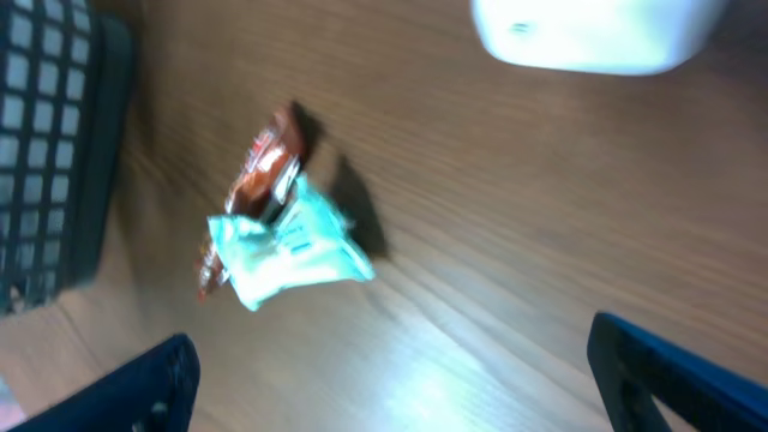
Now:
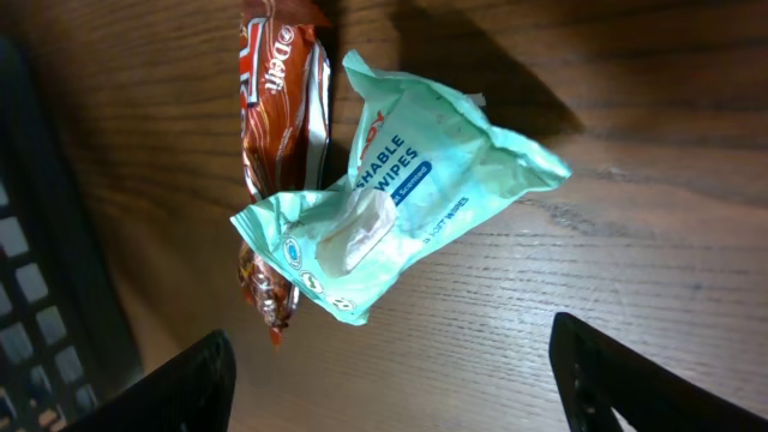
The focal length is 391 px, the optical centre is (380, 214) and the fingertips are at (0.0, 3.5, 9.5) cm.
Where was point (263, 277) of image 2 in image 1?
[211, 259]
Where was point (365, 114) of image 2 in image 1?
[294, 207]
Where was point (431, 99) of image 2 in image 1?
[325, 215]
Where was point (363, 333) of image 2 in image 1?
[254, 316]
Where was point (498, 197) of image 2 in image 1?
[336, 273]
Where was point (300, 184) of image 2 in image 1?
[257, 217]
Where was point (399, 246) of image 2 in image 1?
[283, 275]
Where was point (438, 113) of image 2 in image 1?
[325, 223]
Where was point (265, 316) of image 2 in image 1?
[201, 281]
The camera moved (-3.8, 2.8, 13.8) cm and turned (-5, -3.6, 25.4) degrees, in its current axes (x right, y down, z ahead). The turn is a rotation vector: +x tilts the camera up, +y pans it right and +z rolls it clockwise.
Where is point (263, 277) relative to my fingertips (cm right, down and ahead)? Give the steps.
Same point in image 1: (211, 259)
Lens distortion: small
Corrected for the turn = (211, 259) rotated by (5, 3.6, -25.4) degrees = (267, 285)
Disparity in y = 285 - 277 = 8 px, too small to triangulate
Depth by eye ≈ 19.3 cm
Right of the camera = (x - centre x) × depth / focal length = (263 - 380) × 19.3 / 391 = -5.8 cm
Down from the camera = (y - centre y) × depth / focal length = (277 - 214) × 19.3 / 391 = 3.1 cm
From the fingertips = (right, down, depth) - fingertips = (-5.8, 3.1, 19.3) - (0.0, 3.5, 9.5) = (-5.8, -0.4, 9.8) cm
Is that point where the fingertips would close? no
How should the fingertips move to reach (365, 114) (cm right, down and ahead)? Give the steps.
Same point in image 1: (294, 207)
Lens distortion: small
Corrected for the turn = (294, 207) rotated by (5, 3.6, -25.4) degrees = (316, 206)
Disparity in y = 206 - 114 = 92 px
Pixels from centre = 206 - 214 = -8 px
Depth = (focal length × move down - pixels from centre × move ahead) / disparity = (391 × 2.8 - (-8) × 13.8) / 92 = (1094.8 - (-110.4)) / 92 = 1205.2 / 92 = 13.1 cm
Right of the camera = (x - centre x) × depth / focal length = (365 - 380) × 13.1 / 391 = -0.5 cm
Down from the camera = (y - centre y) × depth / focal length = (114 - 214) × 13.1 / 391 = -3.4 cm
From the fingertips = (right, down, depth) - fingertips = (-0.5, -3.4, 13.1) - (0.0, 3.5, 9.5) = (-0.5, -6.9, 3.6) cm
Is that point where the fingertips would close? no
